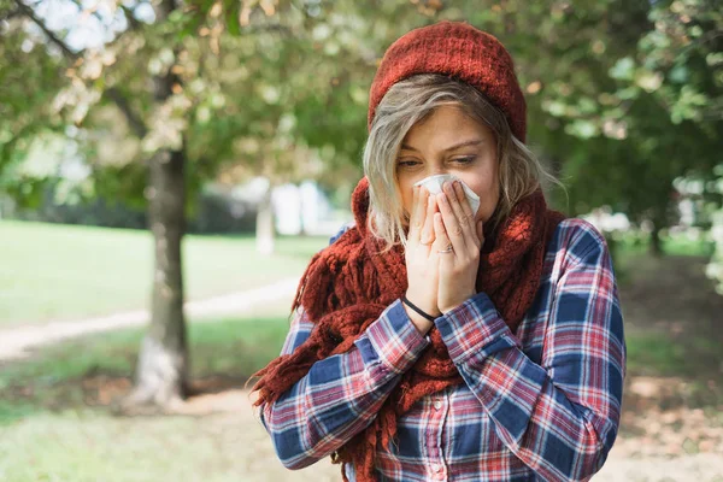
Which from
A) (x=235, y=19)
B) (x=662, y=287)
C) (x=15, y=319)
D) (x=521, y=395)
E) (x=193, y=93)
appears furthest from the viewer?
(x=662, y=287)

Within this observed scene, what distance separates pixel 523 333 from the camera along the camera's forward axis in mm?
1486

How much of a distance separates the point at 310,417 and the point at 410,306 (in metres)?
0.33

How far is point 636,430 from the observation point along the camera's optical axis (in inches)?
249

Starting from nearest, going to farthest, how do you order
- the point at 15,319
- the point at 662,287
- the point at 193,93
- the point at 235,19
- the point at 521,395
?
the point at 521,395
the point at 235,19
the point at 193,93
the point at 15,319
the point at 662,287

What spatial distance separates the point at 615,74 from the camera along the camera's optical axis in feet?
16.4

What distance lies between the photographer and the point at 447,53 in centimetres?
143

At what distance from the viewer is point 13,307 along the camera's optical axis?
1228 centimetres

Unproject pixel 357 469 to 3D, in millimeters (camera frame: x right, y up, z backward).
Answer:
(-10, -532, -1505)

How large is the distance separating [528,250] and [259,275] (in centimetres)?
1887

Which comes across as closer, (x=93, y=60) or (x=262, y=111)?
(x=93, y=60)

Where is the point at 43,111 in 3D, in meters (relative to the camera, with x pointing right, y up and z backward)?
(-3.15, 1.29, -6.41)

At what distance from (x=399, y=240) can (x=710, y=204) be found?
605cm

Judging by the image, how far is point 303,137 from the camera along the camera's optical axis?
6.72 m

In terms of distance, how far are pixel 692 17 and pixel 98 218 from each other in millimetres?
28907

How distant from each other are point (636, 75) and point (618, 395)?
468 centimetres

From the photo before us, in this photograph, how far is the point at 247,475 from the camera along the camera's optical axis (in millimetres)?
5215

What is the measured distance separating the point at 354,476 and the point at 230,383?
22.2ft

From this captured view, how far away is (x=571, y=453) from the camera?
4.25ft

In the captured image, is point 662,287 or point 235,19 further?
point 662,287

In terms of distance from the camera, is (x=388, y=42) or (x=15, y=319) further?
(x=15, y=319)

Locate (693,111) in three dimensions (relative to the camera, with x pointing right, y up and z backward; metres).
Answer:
(2.66, 1.04, -5.18)

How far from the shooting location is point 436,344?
142cm
